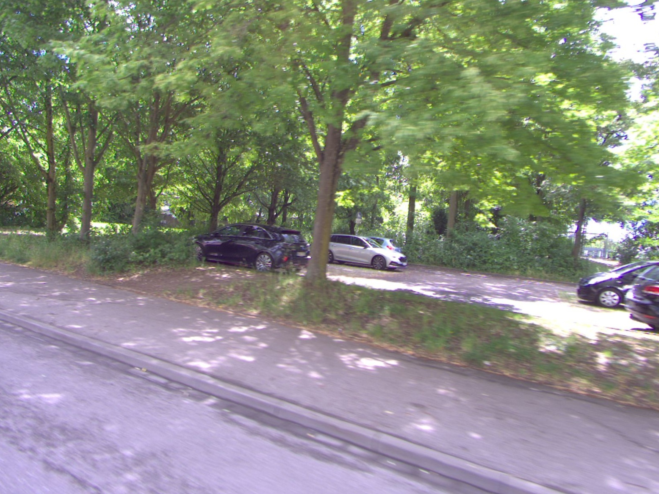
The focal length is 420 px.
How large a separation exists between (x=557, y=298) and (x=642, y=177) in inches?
330

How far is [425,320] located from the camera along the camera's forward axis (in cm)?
745

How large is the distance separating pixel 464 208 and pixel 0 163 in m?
30.4

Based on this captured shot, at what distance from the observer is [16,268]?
34.3 ft

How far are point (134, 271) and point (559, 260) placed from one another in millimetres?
22678

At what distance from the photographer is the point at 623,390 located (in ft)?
18.0

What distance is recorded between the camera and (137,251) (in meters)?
10.7

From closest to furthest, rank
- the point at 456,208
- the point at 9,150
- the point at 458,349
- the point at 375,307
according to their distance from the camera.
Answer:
the point at 458,349 < the point at 375,307 < the point at 9,150 < the point at 456,208

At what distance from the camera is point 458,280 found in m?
17.3

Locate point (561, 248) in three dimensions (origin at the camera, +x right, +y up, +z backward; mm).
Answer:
(13820, -77, -25630)

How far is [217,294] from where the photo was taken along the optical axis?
881 centimetres

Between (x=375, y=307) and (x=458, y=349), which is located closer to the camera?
(x=458, y=349)

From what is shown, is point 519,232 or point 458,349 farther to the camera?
point 519,232

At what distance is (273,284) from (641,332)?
7.80m

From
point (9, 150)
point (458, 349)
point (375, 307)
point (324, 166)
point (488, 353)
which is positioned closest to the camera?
point (488, 353)

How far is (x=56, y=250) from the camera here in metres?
11.5

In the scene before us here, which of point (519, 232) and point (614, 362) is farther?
point (519, 232)

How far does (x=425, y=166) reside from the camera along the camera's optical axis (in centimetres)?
455

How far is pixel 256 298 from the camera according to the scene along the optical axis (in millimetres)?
8278

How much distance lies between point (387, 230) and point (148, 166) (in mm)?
22274

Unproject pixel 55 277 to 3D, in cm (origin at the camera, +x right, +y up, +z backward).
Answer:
(-665, -70, -984)

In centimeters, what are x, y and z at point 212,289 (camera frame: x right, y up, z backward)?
(-258, -89, -905)

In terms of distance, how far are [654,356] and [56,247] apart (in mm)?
13677
